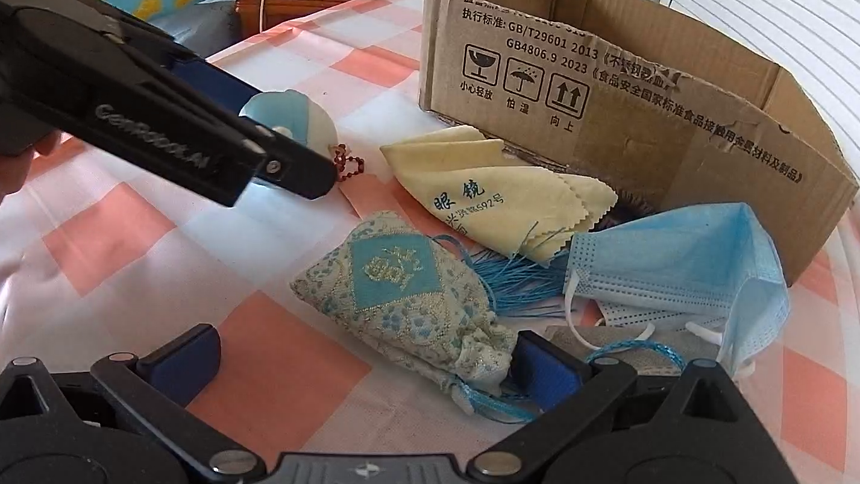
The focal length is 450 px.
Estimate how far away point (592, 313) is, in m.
0.16
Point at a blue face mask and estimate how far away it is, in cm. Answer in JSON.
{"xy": [705, 262], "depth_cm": 14.7}
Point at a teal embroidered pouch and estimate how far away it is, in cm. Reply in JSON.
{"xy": [390, 284], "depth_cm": 14.3}
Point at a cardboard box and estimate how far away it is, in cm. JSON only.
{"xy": [591, 77], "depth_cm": 18.7}
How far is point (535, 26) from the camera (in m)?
0.19
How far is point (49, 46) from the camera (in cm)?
8.1
